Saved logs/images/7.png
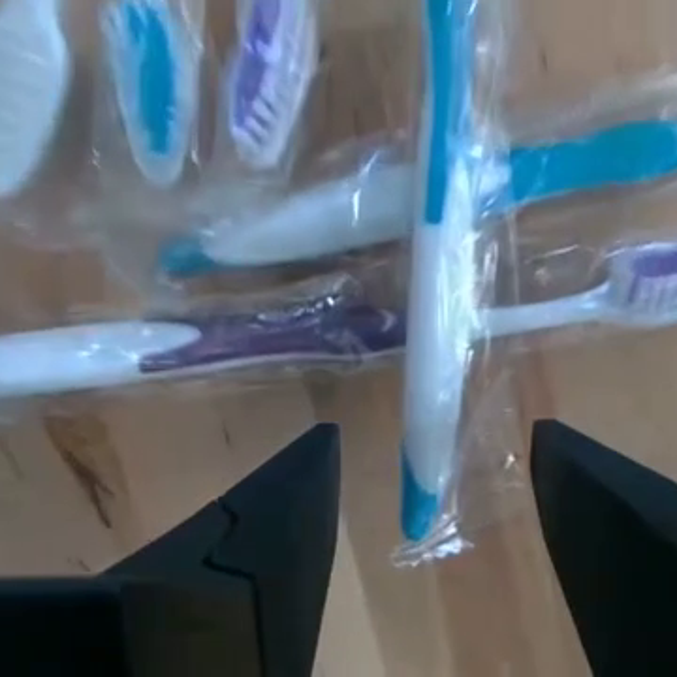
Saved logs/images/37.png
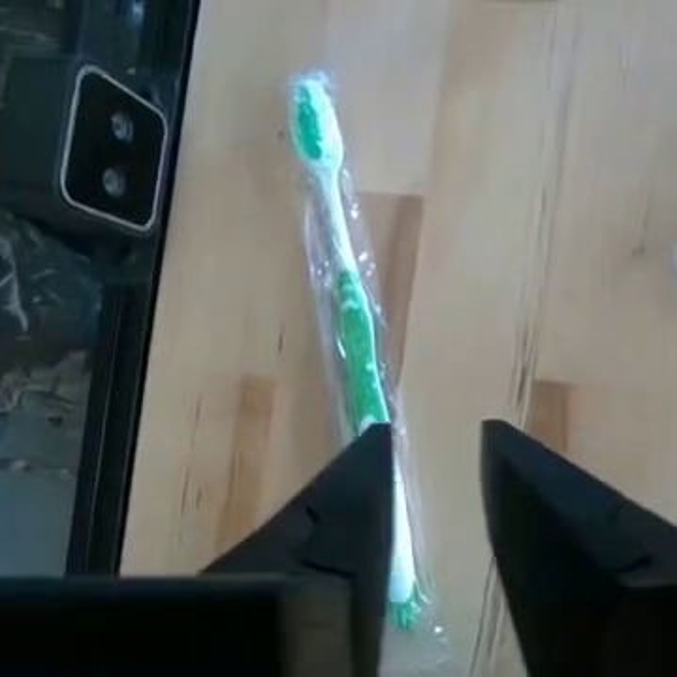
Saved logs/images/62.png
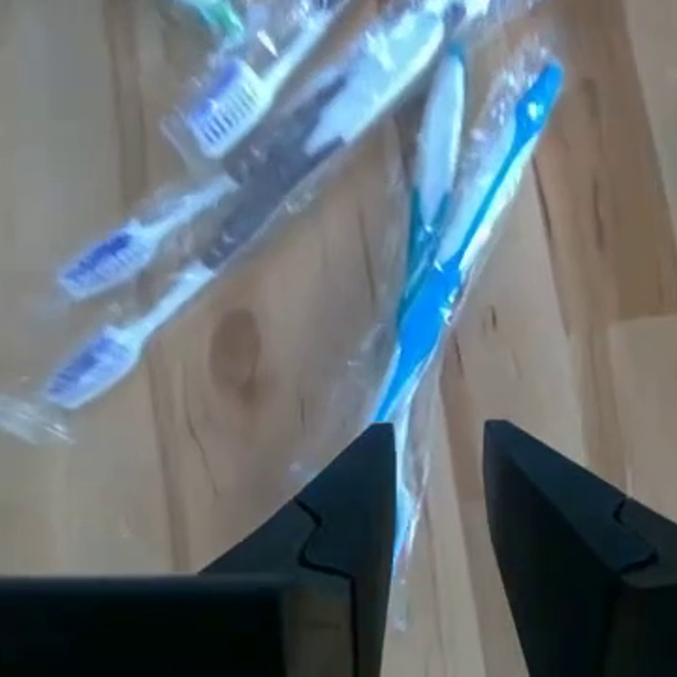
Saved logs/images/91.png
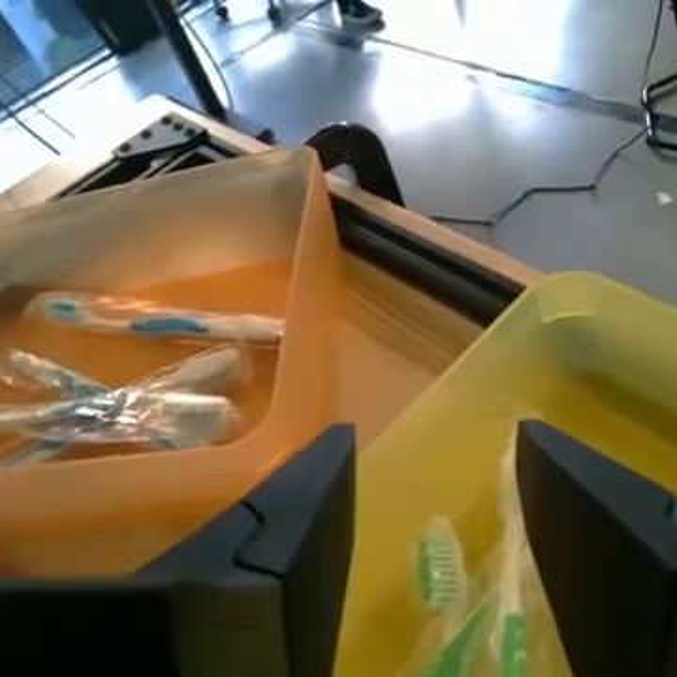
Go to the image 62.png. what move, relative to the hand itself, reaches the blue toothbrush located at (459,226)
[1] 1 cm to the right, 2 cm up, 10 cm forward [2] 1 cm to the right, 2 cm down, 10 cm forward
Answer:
1
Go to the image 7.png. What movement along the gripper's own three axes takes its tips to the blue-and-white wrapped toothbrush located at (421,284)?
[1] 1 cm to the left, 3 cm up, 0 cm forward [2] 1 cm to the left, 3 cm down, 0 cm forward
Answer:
1
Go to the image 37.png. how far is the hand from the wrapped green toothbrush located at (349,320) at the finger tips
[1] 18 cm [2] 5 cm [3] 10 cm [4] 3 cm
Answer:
3
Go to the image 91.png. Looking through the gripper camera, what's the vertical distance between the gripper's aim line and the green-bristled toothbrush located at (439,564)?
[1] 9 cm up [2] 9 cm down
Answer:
2
